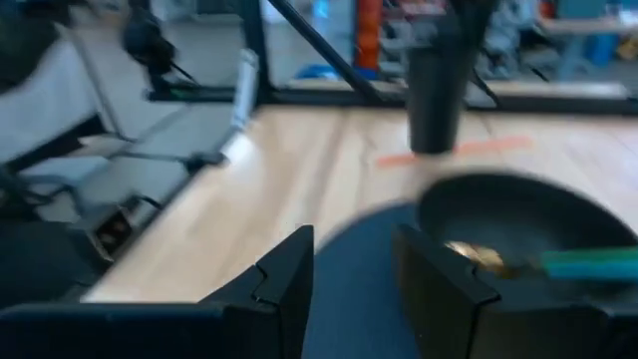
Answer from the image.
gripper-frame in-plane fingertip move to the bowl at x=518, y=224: 0.17 metres right, 0.08 metres down.
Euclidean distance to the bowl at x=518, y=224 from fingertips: 0.25 metres.
